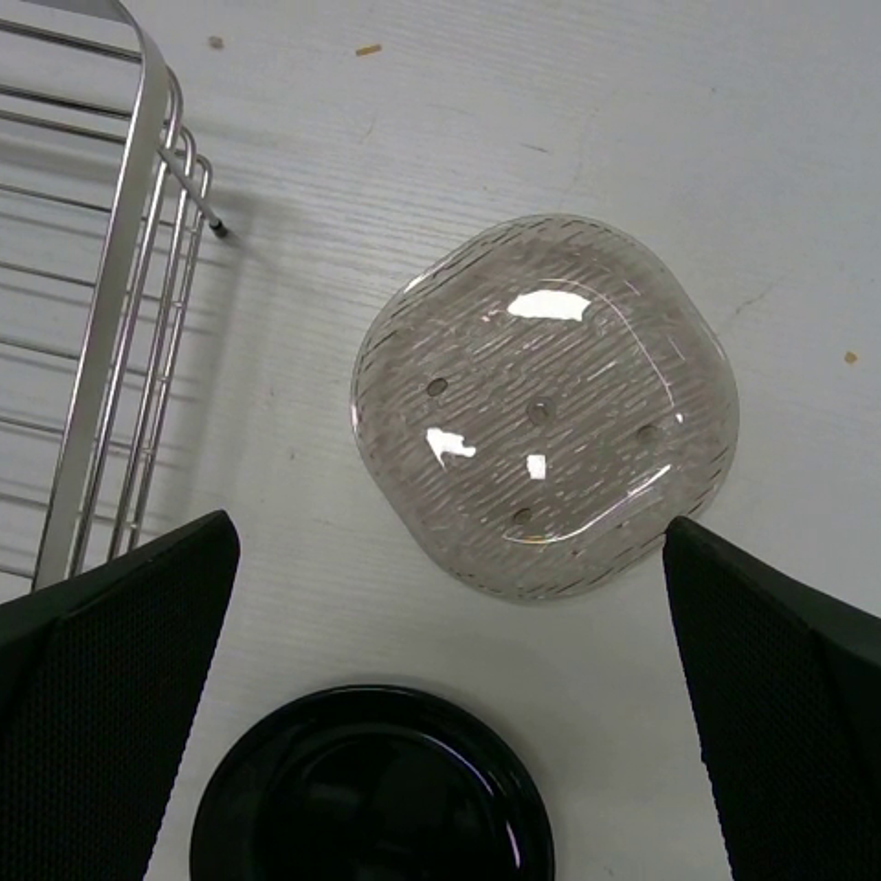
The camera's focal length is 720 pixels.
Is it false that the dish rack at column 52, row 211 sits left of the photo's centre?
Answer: no
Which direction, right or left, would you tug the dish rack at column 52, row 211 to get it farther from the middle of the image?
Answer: left
